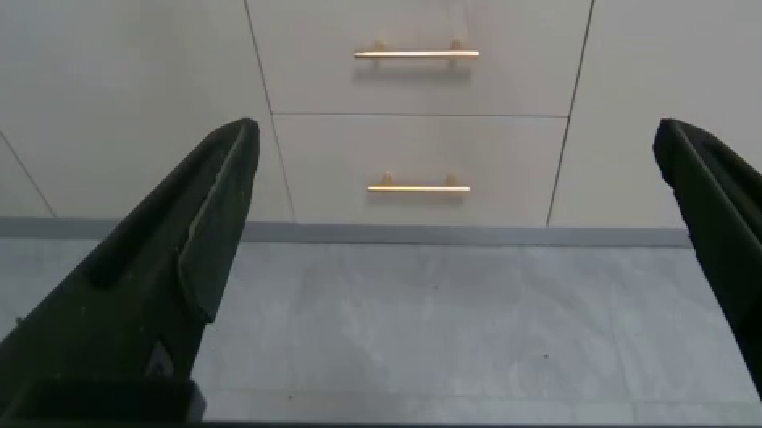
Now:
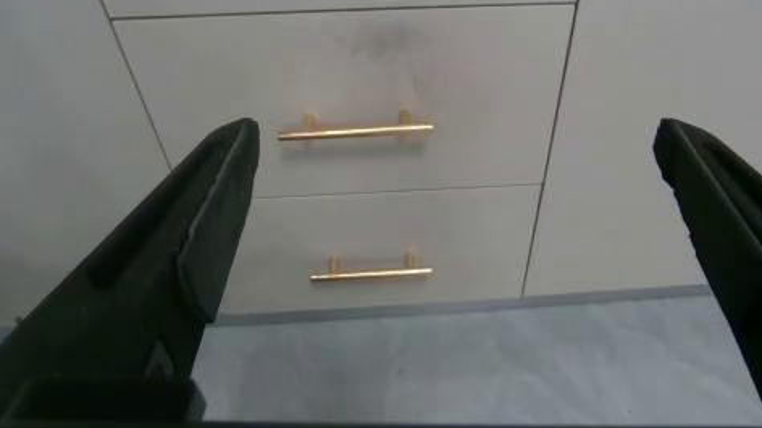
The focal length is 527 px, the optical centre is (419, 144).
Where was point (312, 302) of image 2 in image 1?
[364, 219]
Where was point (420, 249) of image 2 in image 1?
[461, 171]
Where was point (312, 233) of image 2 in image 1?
[371, 150]
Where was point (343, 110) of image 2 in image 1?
[406, 38]
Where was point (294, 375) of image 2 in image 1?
[345, 281]
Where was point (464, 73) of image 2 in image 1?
[506, 10]
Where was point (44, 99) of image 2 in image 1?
[178, 15]
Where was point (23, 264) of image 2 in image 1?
[136, 163]
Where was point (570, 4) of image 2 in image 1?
out of view
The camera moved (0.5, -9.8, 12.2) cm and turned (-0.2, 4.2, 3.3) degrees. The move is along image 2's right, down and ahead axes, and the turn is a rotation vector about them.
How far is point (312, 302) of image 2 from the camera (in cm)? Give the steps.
Match in image 1: (364, 219)
Lens distortion: small
Without the rotation = (364, 219) rotated by (0.2, -4.2, -3.3) degrees = (329, 222)
Shift in y = 222 − 302 = -80 px
Pixels from centre = 222 − 144 = 78 px
Depth = (focal length × move down − pixels from centre × move ahead) ÷ shift = (527 × (-9.8) − 78 × 12.2) ÷ (-80) = (-5164.6 − 951.6) ÷ (-80) = -6116.2 ÷ (-80) = 76.5 cm
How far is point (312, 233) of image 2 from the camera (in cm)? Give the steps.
Match in image 1: (371, 150)
Lens distortion: small
Without the rotation = (371, 150) rotated by (0.2, -4.2, -3.3) degrees = (332, 152)
Shift in y = 152 − 233 = -81 px
Pixels from centre = 152 − 144 = 8 px
Depth = (focal length × move down − pixels from centre × move ahead) ÷ shift = (527 × (-9.8) − 8 × 12.2) ÷ (-81) = (-5164.6 − 97.6) ÷ (-81) = -5262.2 ÷ (-81) = 65.0 cm
